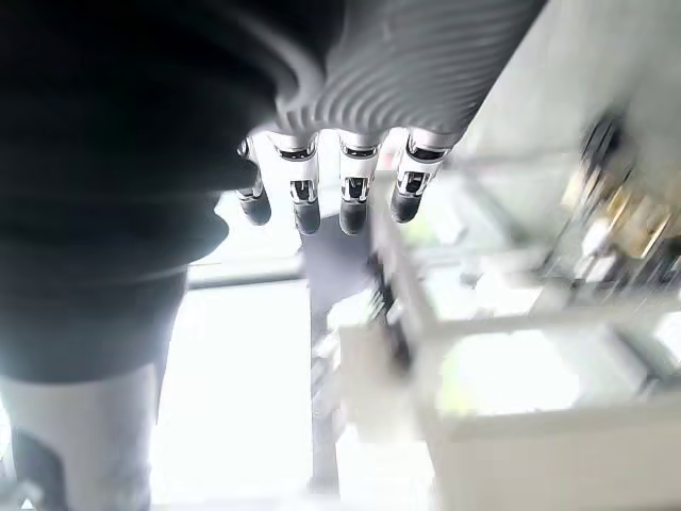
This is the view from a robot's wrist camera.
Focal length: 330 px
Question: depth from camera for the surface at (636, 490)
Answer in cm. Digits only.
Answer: 31.8

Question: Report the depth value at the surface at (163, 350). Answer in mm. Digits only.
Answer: 64

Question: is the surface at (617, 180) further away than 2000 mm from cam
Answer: No.

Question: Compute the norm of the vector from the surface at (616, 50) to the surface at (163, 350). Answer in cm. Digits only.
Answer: 137.2

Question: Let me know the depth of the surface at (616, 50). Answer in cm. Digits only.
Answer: 93.0

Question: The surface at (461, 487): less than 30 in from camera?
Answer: Yes.

